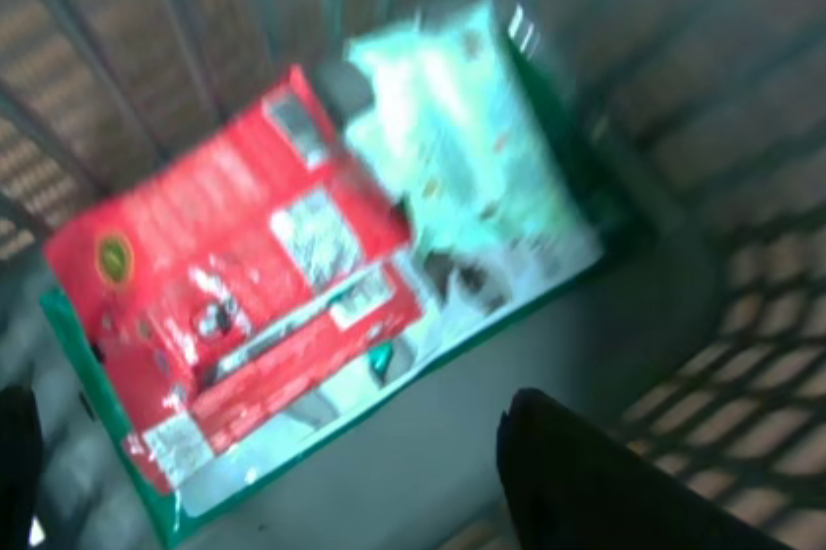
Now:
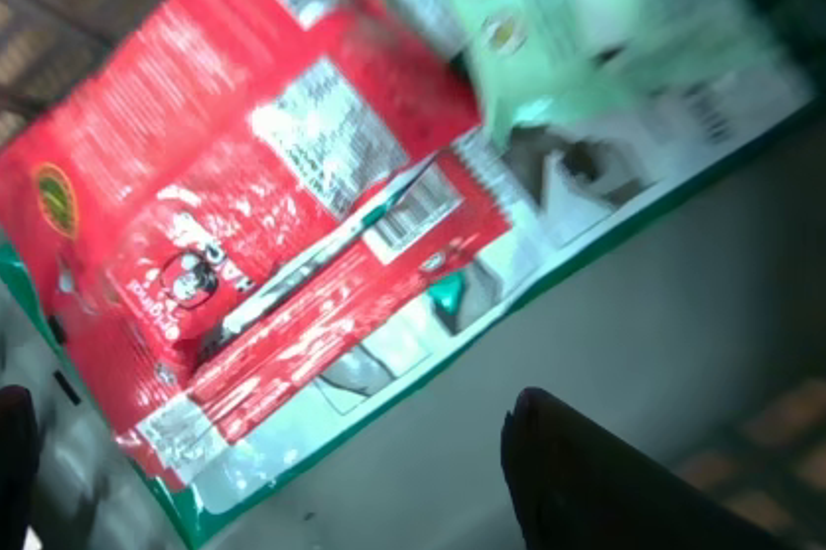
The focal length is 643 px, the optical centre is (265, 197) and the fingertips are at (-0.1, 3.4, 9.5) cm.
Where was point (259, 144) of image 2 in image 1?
[271, 238]
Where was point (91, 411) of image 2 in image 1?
[101, 427]
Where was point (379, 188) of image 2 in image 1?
[343, 278]
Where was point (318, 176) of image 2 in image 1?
[307, 264]
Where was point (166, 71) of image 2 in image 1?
[213, 182]
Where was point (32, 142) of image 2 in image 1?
[103, 215]
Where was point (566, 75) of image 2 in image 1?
[464, 223]
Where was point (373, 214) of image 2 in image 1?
[336, 295]
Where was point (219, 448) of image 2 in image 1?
[206, 458]
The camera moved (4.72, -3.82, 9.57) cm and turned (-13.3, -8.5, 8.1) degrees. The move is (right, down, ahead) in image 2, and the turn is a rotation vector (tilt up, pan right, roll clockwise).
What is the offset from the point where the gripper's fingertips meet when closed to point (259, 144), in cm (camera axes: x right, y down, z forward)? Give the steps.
Same point in image 1: (271, 238)
Lens distortion: small
Without the rotation = (271, 238) rotated by (13.3, 8.5, -8.1) degrees = (363, 79)
Disparity in x = 363 - 259 = 104 px
Pixels from centre = 363 - 265 = 98 px
Depth = (focal length × move right - pixels from centre × move ahead) / disparity = (643 × 4.72 - 98 × 9.57) / 104 = (3034.96 - 937.86) / 104 = 2097.1 / 104 = 20.2 cm
Right of the camera = (x - centre x) × depth / focal length = (259 - 265) × 20.2 / 643 = -0.2 cm
Down from the camera = (y - centre y) × depth / focal length = (144 - 197) × 20.2 / 643 = -1.7 cm
From the fingertips = (right, down, depth) - fingertips = (-0.2, -1.7, 20.2) - (-0.1, 3.4, 9.5) = (-0.1, -5.1, 10.7) cm
Between the fingers? no
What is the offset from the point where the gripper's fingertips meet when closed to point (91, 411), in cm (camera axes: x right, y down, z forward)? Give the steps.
Same point in image 1: (101, 427)
Lens distortion: small
Without the rotation = (101, 427) rotated by (13.3, 8.5, -8.1) degrees = (227, 278)
Disparity in x = 227 - 91 = 136 px
Pixels from centre = 227 - 265 = -38 px
Depth = (focal length × move right - pixels from centre × move ahead) / disparity = (643 × 4.72 - (-38) × 9.57) / 136 = (3034.96 - (-363.66)) / 136 = 3398.62 / 136 = 25.0 cm
Right of the camera = (x - centre x) × depth / focal length = (91 - 265) × 25.0 / 643 = -6.8 cm
Down from the camera = (y - centre y) × depth / focal length = (411 - 197) × 25.0 / 643 = 8.3 cm
From the fingertips = (right, down, depth) - fingertips = (-6.8, 8.3, 25.0) - (-0.1, 3.4, 9.5) = (-6.7, 4.9, 15.5) cm
Between the fingers? no
